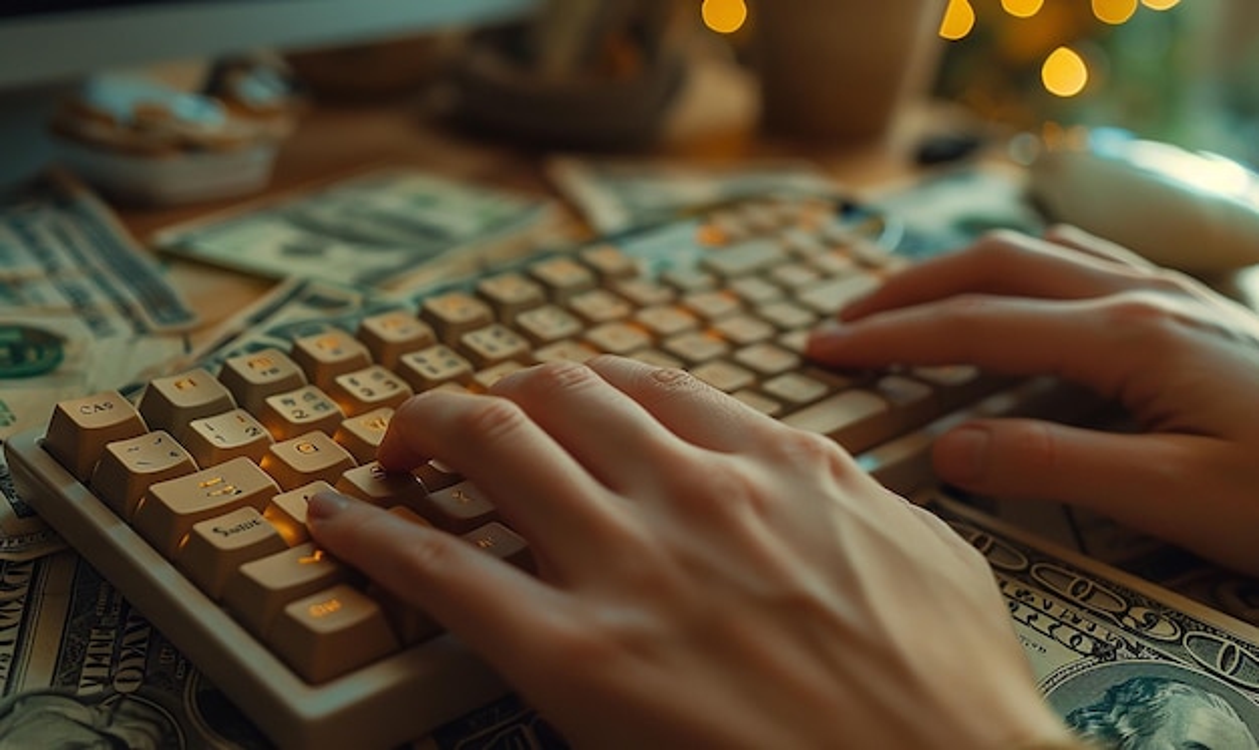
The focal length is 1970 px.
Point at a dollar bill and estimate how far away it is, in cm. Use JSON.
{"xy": [367, 230], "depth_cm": 60.9}
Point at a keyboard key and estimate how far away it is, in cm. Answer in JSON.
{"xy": [200, 501], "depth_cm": 41.0}
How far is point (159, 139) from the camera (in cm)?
60.7
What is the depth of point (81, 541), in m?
0.425
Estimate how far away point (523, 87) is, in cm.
69.9
